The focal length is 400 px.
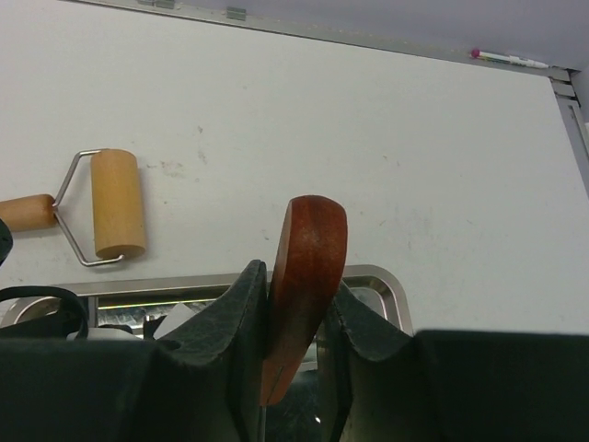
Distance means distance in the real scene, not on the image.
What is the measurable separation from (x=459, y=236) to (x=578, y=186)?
0.202 m

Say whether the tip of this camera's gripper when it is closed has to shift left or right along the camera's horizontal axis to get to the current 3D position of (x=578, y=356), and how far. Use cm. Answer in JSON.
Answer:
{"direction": "right", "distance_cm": 2.5}

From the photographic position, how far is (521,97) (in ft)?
1.796

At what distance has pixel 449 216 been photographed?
1.472 feet

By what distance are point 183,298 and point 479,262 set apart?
0.311 meters

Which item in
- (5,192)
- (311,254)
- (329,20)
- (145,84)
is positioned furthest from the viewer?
(329,20)

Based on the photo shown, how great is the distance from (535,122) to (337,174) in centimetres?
30.5

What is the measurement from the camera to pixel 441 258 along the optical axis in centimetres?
42.7

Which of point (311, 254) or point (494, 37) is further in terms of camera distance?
point (494, 37)

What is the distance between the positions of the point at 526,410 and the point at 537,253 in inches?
19.60

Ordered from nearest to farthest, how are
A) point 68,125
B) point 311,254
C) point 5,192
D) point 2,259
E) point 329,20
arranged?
point 311,254
point 2,259
point 5,192
point 68,125
point 329,20

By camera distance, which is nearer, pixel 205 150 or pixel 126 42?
pixel 205 150

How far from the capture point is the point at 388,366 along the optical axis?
1.66 inches

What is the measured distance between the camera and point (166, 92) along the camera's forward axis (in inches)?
17.29

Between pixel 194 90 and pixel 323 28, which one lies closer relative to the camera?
pixel 194 90

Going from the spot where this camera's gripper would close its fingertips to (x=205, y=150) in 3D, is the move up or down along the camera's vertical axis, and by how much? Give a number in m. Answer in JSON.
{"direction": "up", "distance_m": 0.092}

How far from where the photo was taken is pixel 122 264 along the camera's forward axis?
36.1 centimetres

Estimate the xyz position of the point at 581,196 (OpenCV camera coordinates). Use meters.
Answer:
(0.365, -0.031, 0.499)

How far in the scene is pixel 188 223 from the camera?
0.387 metres

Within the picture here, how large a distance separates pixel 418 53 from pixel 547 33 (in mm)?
187

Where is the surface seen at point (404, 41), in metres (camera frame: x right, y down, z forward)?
(0.155, -0.252, 0.556)

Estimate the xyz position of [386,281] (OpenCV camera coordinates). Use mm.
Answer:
(91, 60, 396)

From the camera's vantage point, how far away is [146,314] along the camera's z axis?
348 mm

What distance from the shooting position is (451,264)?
16.76 inches

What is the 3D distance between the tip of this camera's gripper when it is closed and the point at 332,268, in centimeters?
4.7

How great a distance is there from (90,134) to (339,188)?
0.858 feet

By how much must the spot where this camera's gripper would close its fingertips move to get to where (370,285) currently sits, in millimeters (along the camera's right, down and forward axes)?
(77, 46, 247)
